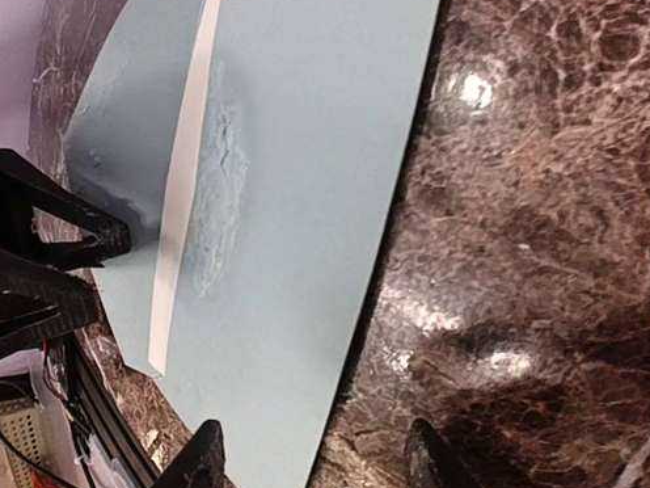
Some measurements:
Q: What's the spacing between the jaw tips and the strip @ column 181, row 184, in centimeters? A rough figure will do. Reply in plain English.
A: From the end effector fingertips to the strip @ column 181, row 184 it is 11 centimeters.
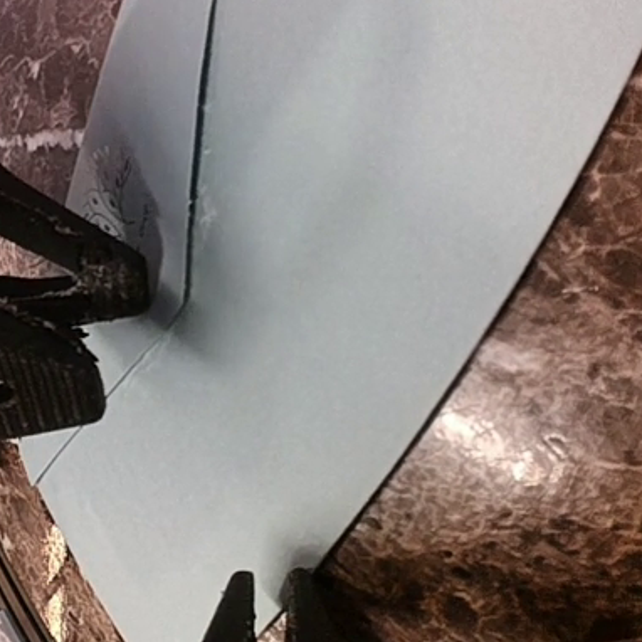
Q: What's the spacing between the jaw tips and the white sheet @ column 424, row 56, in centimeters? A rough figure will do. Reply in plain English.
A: From the end effector fingertips to the white sheet @ column 424, row 56 it is 9 centimeters.
